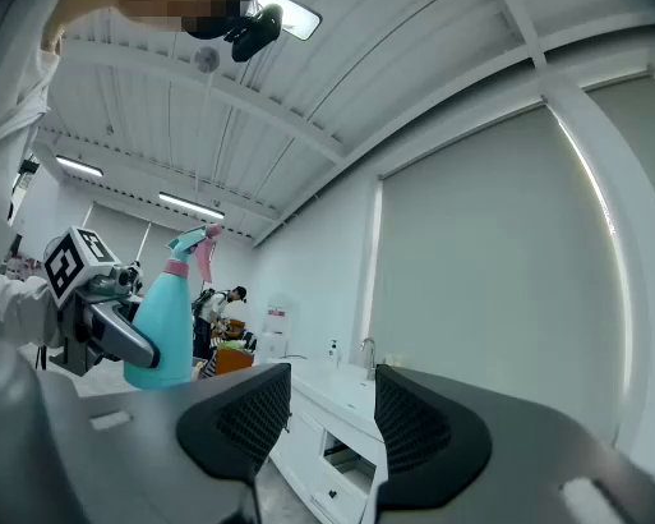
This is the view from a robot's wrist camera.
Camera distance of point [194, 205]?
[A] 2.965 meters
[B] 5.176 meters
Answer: A
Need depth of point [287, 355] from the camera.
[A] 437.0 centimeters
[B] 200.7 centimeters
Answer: B
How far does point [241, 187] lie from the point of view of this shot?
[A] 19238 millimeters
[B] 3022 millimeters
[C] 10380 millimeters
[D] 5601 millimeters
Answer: B
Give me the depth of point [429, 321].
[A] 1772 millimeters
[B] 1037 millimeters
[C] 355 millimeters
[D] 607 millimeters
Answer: B
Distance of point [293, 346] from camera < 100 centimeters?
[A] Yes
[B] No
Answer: B
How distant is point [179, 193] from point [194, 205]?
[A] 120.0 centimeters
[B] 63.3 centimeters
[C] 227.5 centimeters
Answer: B
